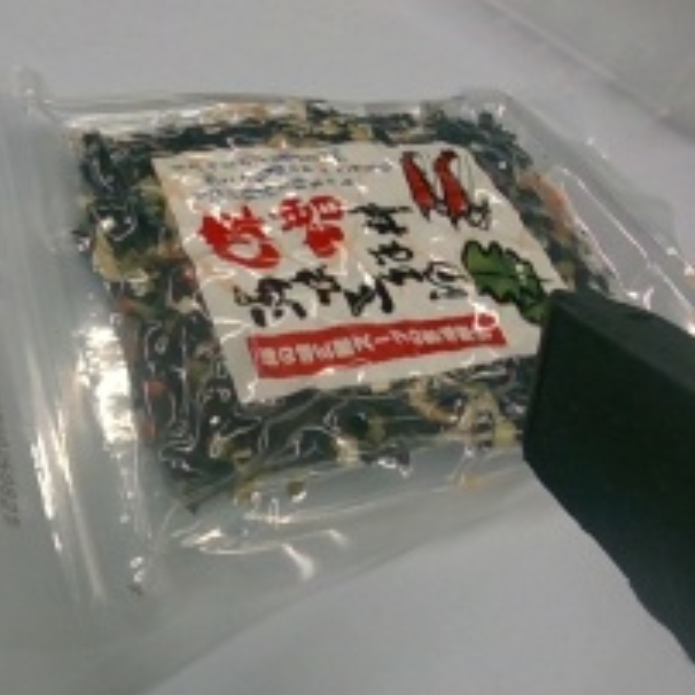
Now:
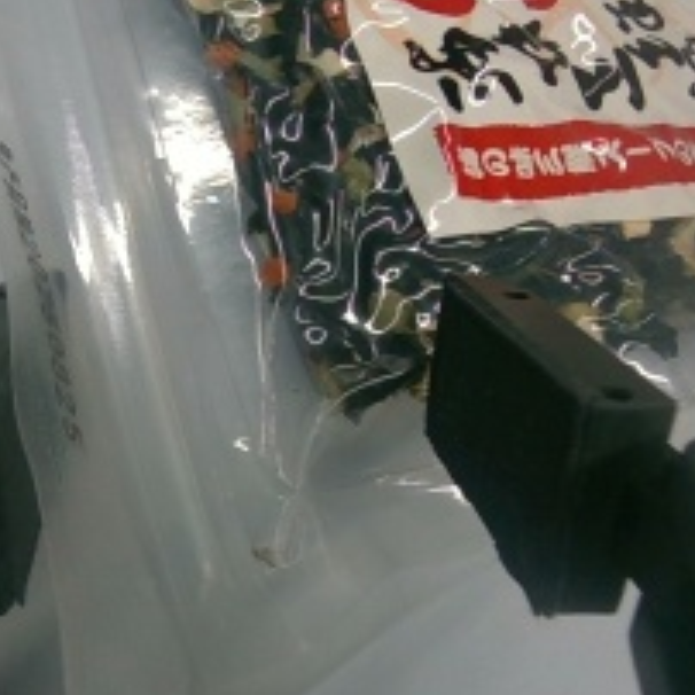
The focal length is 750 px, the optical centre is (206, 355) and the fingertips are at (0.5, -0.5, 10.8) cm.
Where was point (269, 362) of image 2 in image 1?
[141, 482]
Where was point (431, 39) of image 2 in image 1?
[250, 284]
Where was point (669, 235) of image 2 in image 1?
[407, 388]
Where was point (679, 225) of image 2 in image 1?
[414, 382]
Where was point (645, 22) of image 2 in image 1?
[398, 257]
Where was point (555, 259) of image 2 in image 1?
[323, 410]
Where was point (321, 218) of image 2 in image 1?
[176, 397]
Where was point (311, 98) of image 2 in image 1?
[173, 327]
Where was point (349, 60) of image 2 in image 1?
[197, 302]
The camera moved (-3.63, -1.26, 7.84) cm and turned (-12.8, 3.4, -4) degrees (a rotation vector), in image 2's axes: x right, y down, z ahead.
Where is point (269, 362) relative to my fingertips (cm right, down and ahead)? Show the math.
In image 1: (141, 482)
Lens distortion: small
With the camera's turn undone = (141, 482) rotated by (12.8, -3.4, 4) degrees = (94, 307)
Disparity in x = 94 - 269 = -175 px
Pixels from centre = 94 - 206 = -112 px
Depth = (focal length × move right - pixels from centre × move ahead) / disparity = (750 × (-3.63) - (-112) × 7.84) / (-175) = (-2722.5 - (-878.08)) / (-175) = -1844.42 / (-175) = 10.5 cm
Right of the camera = (x - centre x) × depth / focal length = (269 - 206) × 10.5 / 750 = 0.9 cm
Down from the camera = (y - centre y) × depth / focal length = (362 - 355) × 10.5 / 750 = 0.1 cm
From the fingertips = (right, down, depth) - fingertips = (0.9, 0.1, 10.5) - (0.5, -0.5, 10.8) = (0.4, 0.6, -0.3) cm
Between the fingers? yes
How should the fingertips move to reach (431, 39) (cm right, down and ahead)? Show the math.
In image 1: (250, 284)
Lens distortion: small
With the camera's turn undone = (250, 284) rotated by (12.8, -3.4, 4) degrees = (217, 111)
Disparity in x = 217 - 431 = -214 px
Pixels from centre = 217 - 206 = 11 px
Depth = (focal length × move right - pixels from centre × move ahead) / disparity = (750 × (-3.63) - 11 × 7.84) / (-214) = (-2722.5 - 86.24) / (-214) = -2808.74 / (-214) = 13.1 cm
Right of the camera = (x - centre x) × depth / focal length = (431 - 206) × 13.1 / 750 = 3.9 cm
Down from the camera = (y - centre y) × depth / focal length = (39 - 355) × 13.1 / 750 = -5.5 cm
From the fingertips = (right, down, depth) - fingertips = (3.9, -5.5, 13.1) - (0.5, -0.5, 10.8) = (3.4, -5.0, 2.3) cm
Between the fingers? no
